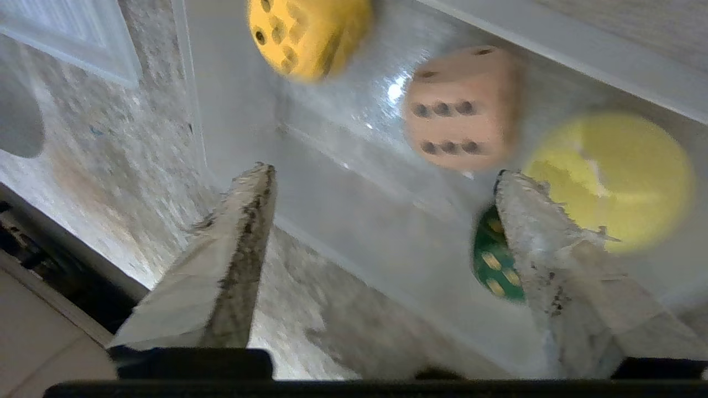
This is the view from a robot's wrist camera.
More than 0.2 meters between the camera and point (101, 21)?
Yes

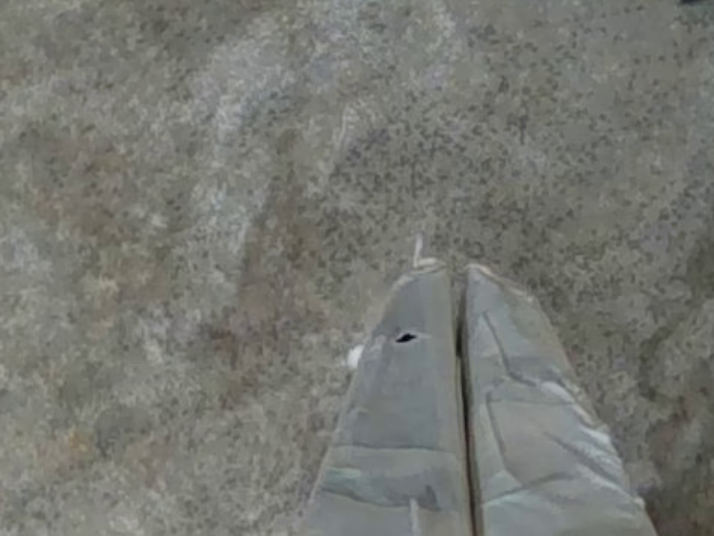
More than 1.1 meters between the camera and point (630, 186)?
No

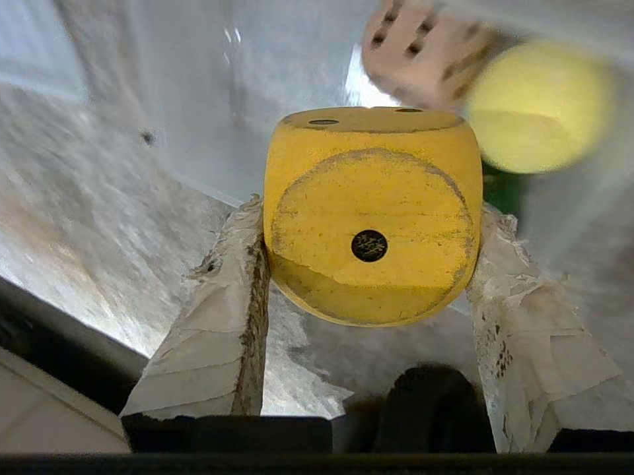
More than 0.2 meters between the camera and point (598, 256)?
Yes

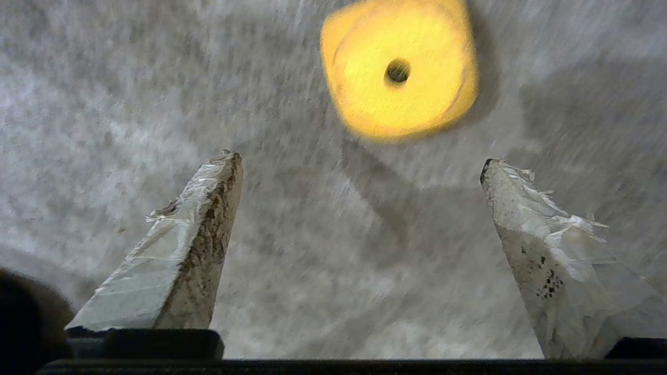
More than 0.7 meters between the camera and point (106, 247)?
No

